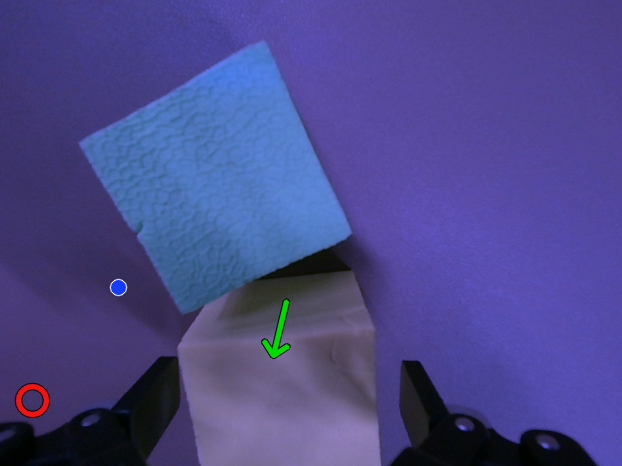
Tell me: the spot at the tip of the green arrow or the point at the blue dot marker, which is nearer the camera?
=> The spot at the tip of the green arrow and the point at the blue dot marker differ in depth, and the closer of them is the spot at the tip of the green arrow.
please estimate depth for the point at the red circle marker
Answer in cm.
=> The depth of the point at the red circle marker is 19.1 cm.
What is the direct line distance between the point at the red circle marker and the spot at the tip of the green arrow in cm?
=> From the point at the red circle marker to the spot at the tip of the green arrow it is 15.7 cm.
